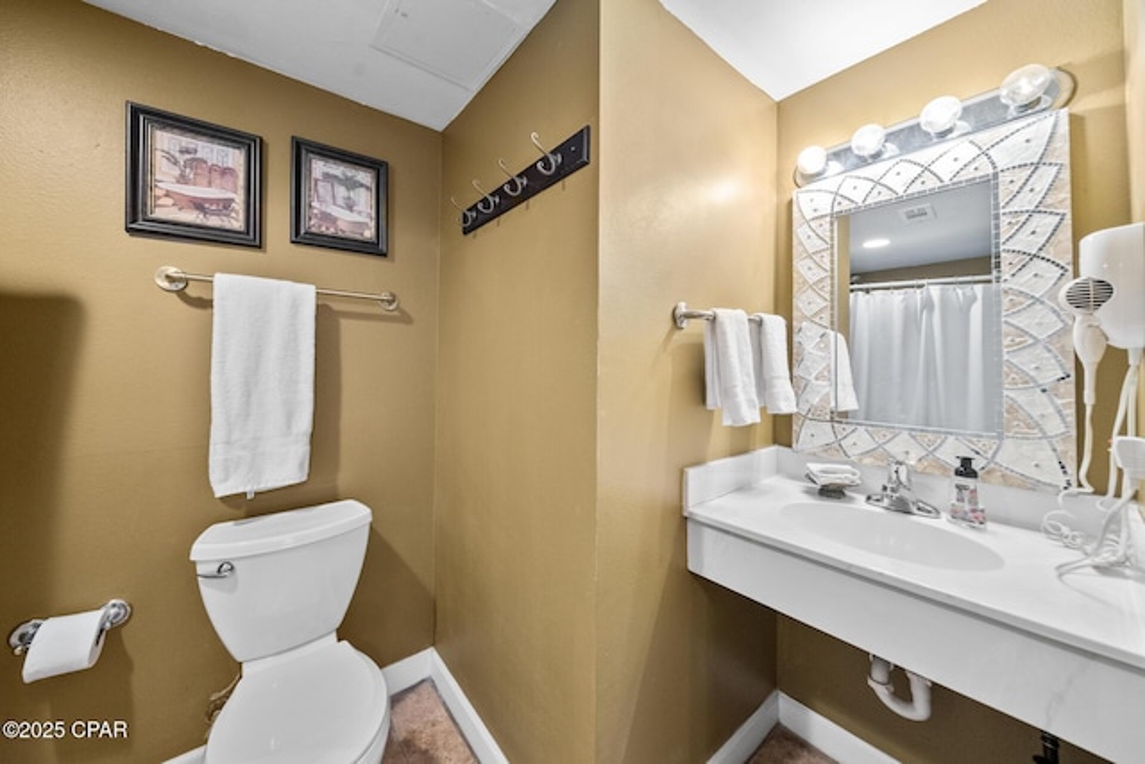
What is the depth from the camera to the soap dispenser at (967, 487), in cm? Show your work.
Edges: (967, 455), (967, 524)
True size across the view ≈ 17.8 cm
Size in pixels = 524 − 455 = 69 px
Focal length ≈ 410 px
Depth = focal length × true size ÷ size in pixels = 410 × 17.8 ÷ 69 = 105.8 cm
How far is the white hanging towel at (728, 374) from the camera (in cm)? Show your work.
Edges: (721, 308), (736, 426)
True size across the view ≈ 33.0 cm
Size in pixels = √((736 − 721)² + (426 − 308)²) = 119 px
Depth = focal length × true size ÷ size in pixels = 410 × 33.0 ÷ 119 = 113.7 cm
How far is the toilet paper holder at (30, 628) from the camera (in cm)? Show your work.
Edges: (7, 643), (131, 612)
True size across the view ≈ 33.2 cm
Size in pixels = √((131 − 7)² + (643 − 612)²) = 128 px
Depth = focal length × true size ÷ size in pixels = 410 × 33.2 ÷ 128 = 106.3 cm
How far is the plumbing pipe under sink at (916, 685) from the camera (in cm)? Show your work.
Edges: (867, 676), (932, 706)
True size across the view ≈ 18.7 cm
Size in pixels = √((932 − 867)² + (706 − 676)²) = 72 px
Depth = focal length × true size ÷ size in pixels = 410 × 18.7 ÷ 72 = 106.5 cm
